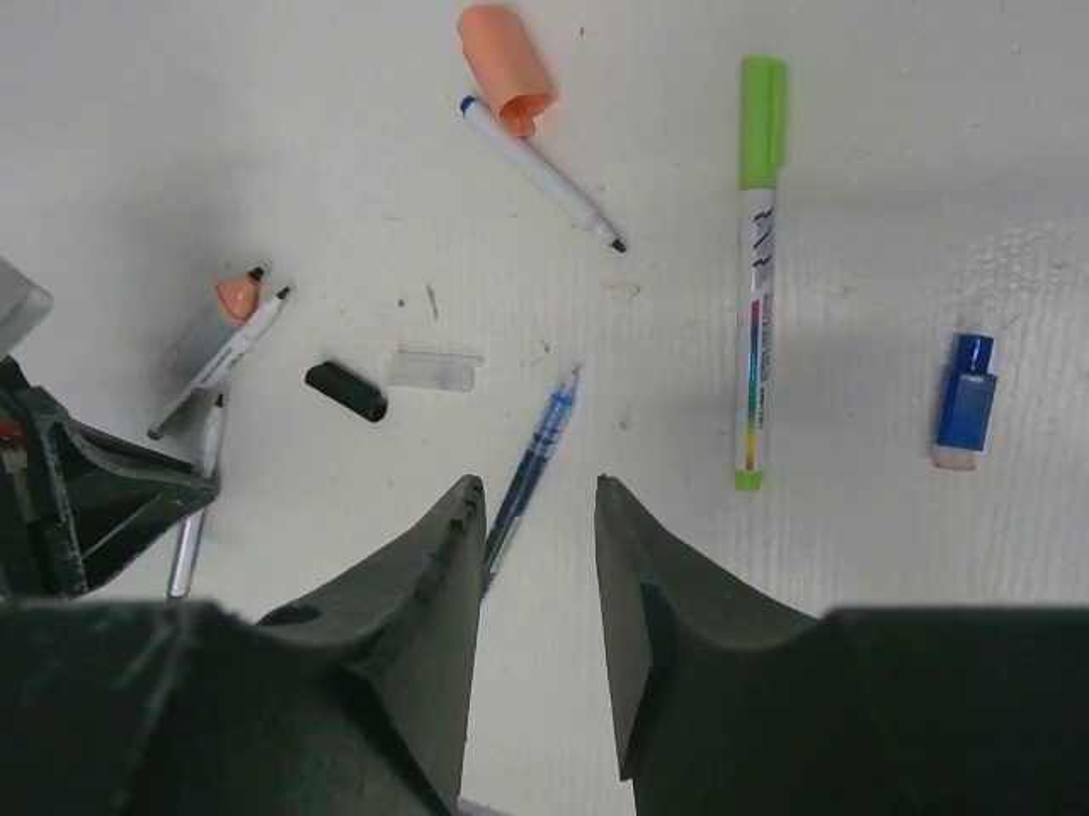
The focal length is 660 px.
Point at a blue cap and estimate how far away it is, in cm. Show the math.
Location: (970, 386)
Edges: (958, 447), (980, 335)
Size in the image = sqrt((980 - 958)^2 + (447 - 335)^2) = 114 px
Real size ≈ 3.3 cm
Depth = focal length * real size / size in the image = 660 * 3.3 / 114 = 19.1 cm
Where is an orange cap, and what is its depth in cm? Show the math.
Location: (501, 55)
Edges: (478, 82), (535, 53)
Size in the image = sqrt((535 - 478)^2 + (82 - 53)^2) = 64 px
Real size ≈ 2.3 cm
Depth = focal length * real size / size in the image = 660 * 2.3 / 64 = 23.7 cm
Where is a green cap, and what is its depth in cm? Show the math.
Location: (766, 75)
Edges: (764, 56), (764, 187)
Size in the image = 187 - 56 = 131 px
Real size ≈ 3.9 cm
Depth = focal length * real size / size in the image = 660 * 3.9 / 131 = 19.6 cm
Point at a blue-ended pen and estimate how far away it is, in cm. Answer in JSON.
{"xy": [562, 403], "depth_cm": 25.3}
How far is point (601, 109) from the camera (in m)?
0.238
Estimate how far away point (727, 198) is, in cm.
22.3
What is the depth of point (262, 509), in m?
0.344
